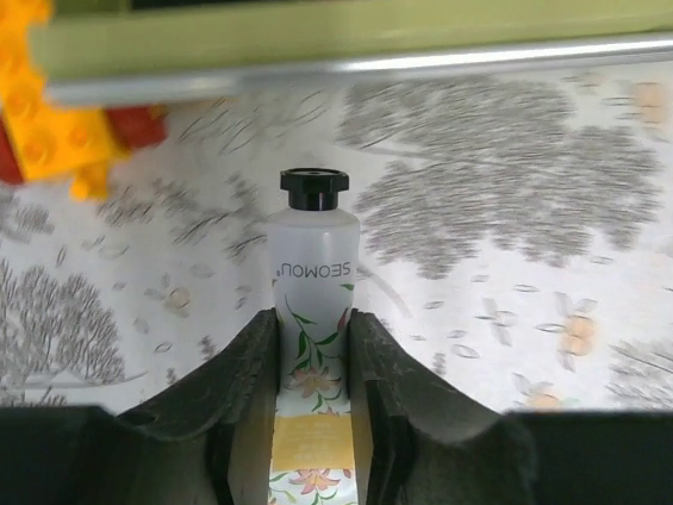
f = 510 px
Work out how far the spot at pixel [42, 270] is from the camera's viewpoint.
Around 20.1 cm.
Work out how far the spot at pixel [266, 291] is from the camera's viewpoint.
Around 20.5 cm.
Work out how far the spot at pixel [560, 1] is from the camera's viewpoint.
Around 12.9 cm.
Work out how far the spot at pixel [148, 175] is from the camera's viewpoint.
Around 19.9 cm.
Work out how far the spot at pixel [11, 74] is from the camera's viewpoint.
Around 16.6 cm.
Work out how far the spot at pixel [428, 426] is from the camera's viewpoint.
Around 6.6 cm.
